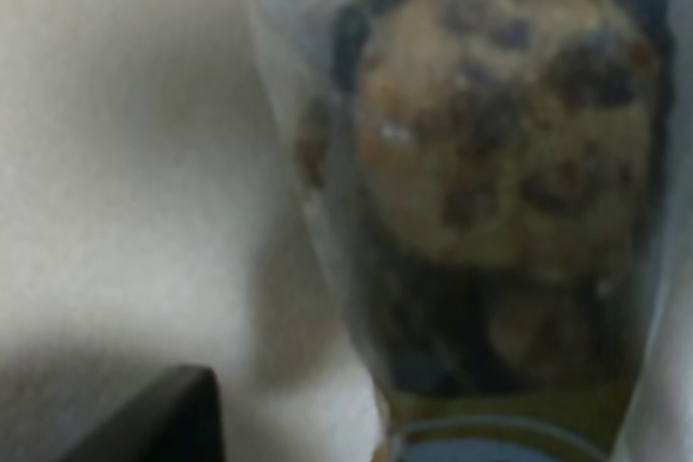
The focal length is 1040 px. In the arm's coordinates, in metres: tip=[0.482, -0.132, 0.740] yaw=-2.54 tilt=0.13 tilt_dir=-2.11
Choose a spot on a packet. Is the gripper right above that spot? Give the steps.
Packet: at (504, 209)
Where the gripper would land: (498, 395)
Error right in the image ≈ -0.003 m
Error up in the image ≈ 0.037 m
Image right, in the arm's axes = (cos(yaw), sin(yaw)) = (cos(-2.54), sin(-2.54)) = (-0.824, -0.566)
Image up, in the arm's axes = (-sin(yaw), cos(yaw)) = (0.566, -0.824)
Move = error right × image right + error up × image up = -0.003 × (-0.824, -0.566) + 0.037 × (0.566, -0.824) = (0.023, -0.029) m
New position = tip + move = (0.482, -0.132) + (0.023, -0.029) = (0.505, -0.161) m
Distance to move = √(0.023² + (-0.029)²) = 0.037 m
Lined up (within 0.02 m)? 0.037 ≥ 0.02, so no
